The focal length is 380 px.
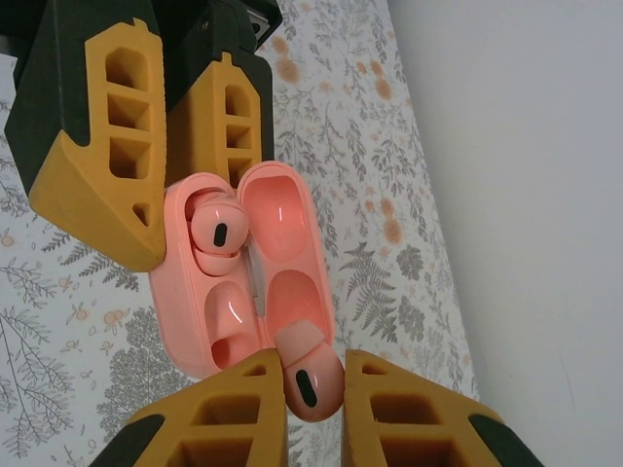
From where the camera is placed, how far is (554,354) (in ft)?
1.927

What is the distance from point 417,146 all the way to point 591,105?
263 mm

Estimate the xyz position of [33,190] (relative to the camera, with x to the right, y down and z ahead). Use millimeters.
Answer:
(-76, -12, 104)

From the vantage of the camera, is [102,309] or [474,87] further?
[474,87]

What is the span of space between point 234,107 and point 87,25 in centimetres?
4.7

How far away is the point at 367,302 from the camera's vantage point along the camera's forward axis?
552 mm

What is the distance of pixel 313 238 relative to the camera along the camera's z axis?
0.109m

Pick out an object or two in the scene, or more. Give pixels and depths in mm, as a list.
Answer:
- empty well (229, 326): 109 mm

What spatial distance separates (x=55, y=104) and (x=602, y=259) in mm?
643

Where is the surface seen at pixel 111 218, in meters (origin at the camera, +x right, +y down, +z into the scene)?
(-0.052, -0.004, 0.099)

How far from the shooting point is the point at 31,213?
1.135 ft

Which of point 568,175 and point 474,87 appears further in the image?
point 474,87

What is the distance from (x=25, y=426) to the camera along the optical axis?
31.2cm

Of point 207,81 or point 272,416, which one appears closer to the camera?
point 272,416

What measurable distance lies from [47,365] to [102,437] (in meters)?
0.081

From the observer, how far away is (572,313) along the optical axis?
56.3cm

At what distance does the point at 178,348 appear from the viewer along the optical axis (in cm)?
10.8

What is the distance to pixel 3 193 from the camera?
337 mm
